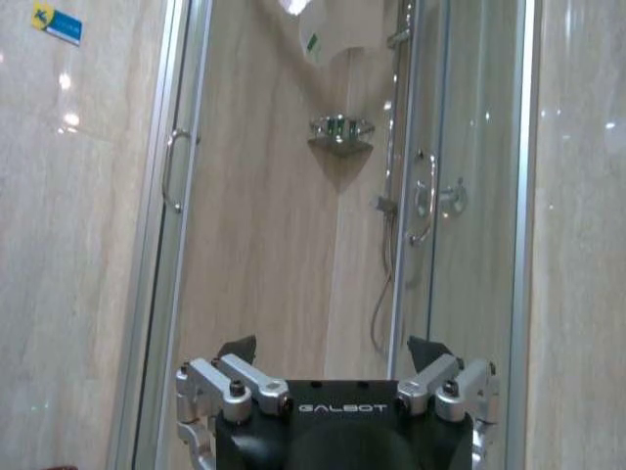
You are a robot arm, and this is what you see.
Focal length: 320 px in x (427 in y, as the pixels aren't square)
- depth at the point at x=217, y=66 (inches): 48.4
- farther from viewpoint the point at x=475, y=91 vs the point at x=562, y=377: point at x=475, y=91
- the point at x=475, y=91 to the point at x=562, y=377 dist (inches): 25.3
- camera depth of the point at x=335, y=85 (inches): 62.2
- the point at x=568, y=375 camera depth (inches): 29.2
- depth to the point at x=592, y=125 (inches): 30.2
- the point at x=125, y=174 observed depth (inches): 42.6
